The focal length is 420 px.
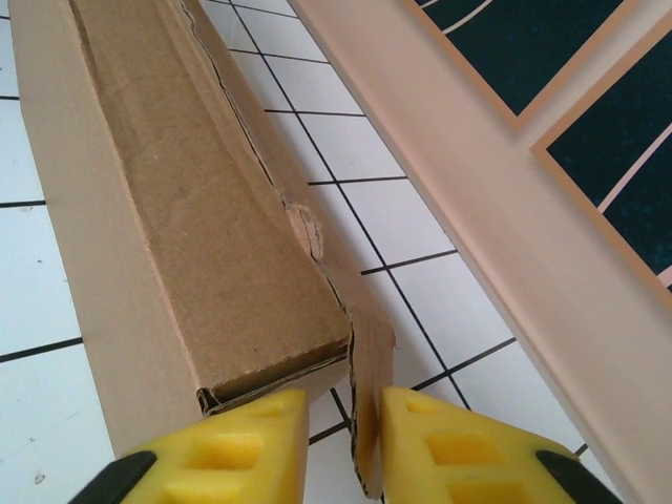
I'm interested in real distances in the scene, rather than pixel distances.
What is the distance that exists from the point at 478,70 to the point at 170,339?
0.420m

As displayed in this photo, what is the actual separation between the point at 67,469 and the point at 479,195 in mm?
401

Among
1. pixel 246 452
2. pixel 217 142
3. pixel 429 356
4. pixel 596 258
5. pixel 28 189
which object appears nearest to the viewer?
pixel 246 452

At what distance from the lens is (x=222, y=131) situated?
0.427 feet

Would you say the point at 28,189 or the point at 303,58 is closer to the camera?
the point at 28,189

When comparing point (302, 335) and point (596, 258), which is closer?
point (302, 335)

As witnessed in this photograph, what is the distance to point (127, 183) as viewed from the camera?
0.359 ft

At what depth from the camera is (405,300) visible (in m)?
0.349

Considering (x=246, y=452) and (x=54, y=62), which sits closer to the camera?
(x=246, y=452)

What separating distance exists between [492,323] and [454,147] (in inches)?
7.63

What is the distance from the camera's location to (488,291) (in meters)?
0.405

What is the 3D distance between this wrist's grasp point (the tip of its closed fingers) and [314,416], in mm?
179

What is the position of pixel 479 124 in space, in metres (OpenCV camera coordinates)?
(0.146, -0.135, 0.421)

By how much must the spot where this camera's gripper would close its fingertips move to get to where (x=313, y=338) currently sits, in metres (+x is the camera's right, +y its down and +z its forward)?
(-0.008, -0.013, 0.013)

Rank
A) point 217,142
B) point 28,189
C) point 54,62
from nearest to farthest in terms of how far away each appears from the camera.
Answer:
point 217,142 → point 54,62 → point 28,189

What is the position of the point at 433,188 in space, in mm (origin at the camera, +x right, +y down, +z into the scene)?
(110, -77, 468)

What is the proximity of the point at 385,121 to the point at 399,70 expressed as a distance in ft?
0.196

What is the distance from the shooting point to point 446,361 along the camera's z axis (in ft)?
1.080

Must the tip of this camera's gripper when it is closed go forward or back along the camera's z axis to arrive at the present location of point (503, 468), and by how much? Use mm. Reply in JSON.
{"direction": "back", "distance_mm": 34}

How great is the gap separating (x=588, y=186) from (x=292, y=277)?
33.3cm

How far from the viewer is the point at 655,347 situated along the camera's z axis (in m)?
0.328

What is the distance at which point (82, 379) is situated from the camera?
0.217 metres

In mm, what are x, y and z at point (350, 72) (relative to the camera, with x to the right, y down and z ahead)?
(19, -241, 544)

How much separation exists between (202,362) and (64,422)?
0.540ft

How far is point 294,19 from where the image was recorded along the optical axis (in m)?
0.562

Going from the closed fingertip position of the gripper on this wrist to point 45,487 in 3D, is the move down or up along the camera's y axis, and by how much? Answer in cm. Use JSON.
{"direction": "down", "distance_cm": 7.1}

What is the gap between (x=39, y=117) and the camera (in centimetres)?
22.5
